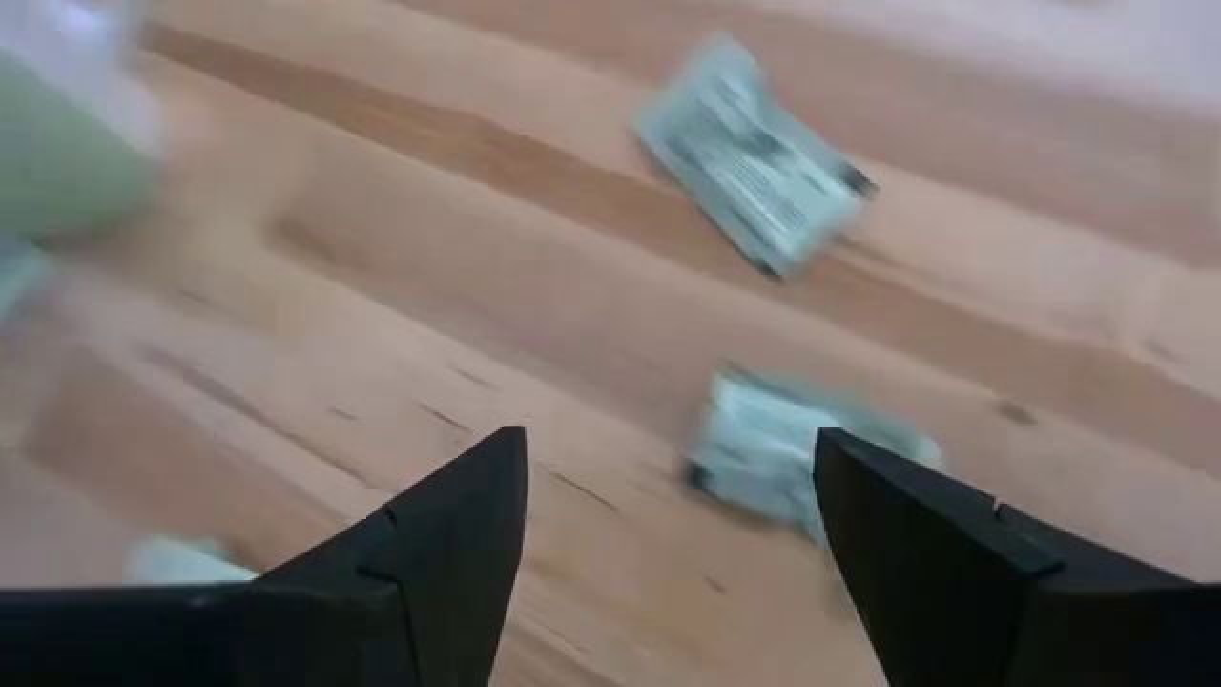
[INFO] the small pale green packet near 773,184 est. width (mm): 34
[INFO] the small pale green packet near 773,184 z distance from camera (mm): 161
